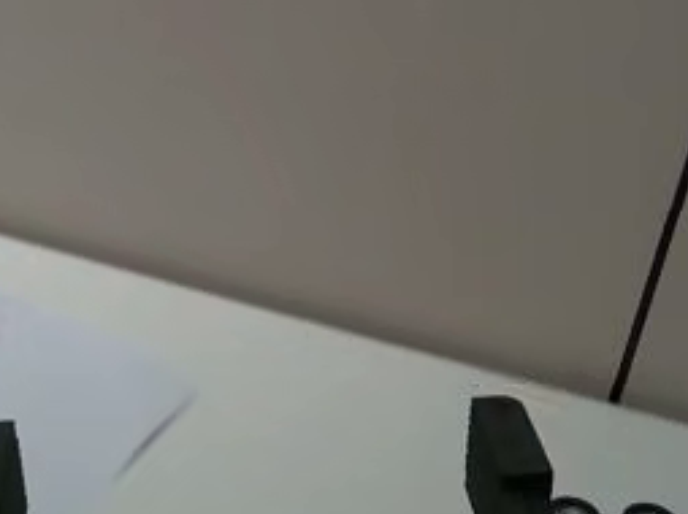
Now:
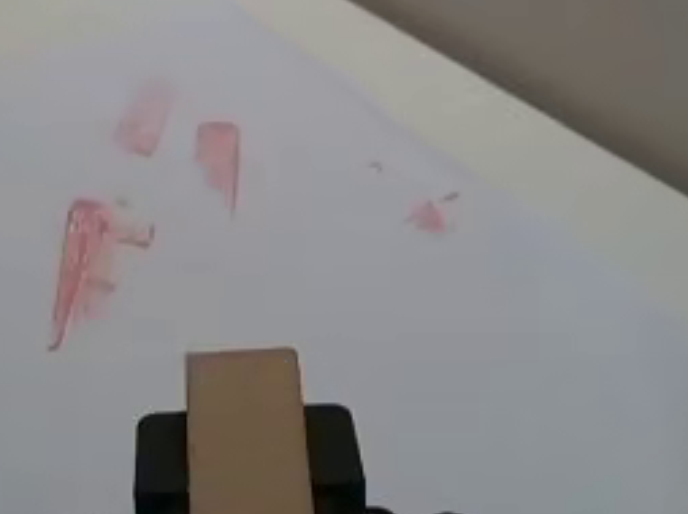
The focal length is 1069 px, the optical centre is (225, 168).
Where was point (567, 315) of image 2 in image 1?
[80, 367]
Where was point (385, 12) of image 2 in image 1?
out of view
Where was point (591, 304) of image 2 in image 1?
[97, 357]
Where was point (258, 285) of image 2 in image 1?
out of view
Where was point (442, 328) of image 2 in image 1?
out of view
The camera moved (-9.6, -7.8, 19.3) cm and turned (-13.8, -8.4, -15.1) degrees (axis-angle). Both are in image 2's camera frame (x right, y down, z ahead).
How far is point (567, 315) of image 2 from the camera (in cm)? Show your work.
Same point in image 1: (80, 367)
Lens distortion: small
Corrected for the turn = (80, 367) rotated by (13.8, 8.4, 15.1) degrees = (225, 86)
Disparity in x = 225 − 567 = -342 px
Pixels from centre = 225 − 225 = 0 px
Depth = (focal length × move right − pixels from centre × move ahead) / disparity = (1069 × (-9.6) − 0 × 19.3) / (-342) = (-10262.4 − 0) / (-342) = -10262.4 / (-342) = 30.0 cm
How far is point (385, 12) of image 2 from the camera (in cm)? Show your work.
Same point in image 1: out of view, so can't triangulate
Depth ≈ 39.0 cm
